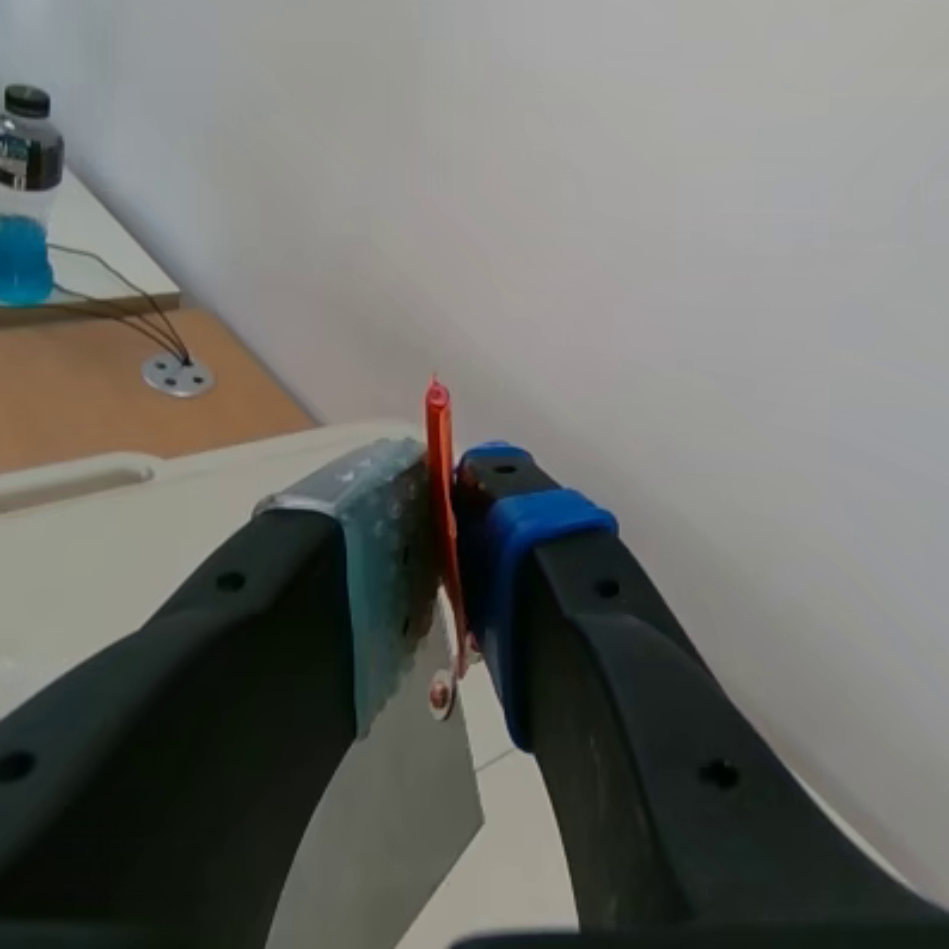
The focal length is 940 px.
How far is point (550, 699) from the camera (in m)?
0.094
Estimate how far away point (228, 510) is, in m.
0.563
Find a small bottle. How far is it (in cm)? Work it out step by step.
Position in the image: (27, 151)
Opposite edges: (19, 305), (27, 87)
Size in the image = √((27 − 19)² + (305 − 87)²) = 218 px
Real size ≈ 22.8 cm
Distance = focal length × real size ÷ size in the image = 940 × 22.8 ÷ 218 = 98.3 cm
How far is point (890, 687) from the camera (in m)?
0.654
